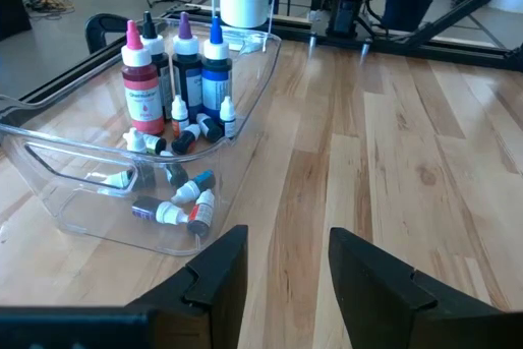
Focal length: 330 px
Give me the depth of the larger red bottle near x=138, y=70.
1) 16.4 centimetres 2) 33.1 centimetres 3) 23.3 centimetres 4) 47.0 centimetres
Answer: 2
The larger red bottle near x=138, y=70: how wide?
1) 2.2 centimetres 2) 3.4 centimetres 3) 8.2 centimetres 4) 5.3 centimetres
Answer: 2
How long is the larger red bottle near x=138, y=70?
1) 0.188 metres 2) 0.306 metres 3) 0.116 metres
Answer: 3
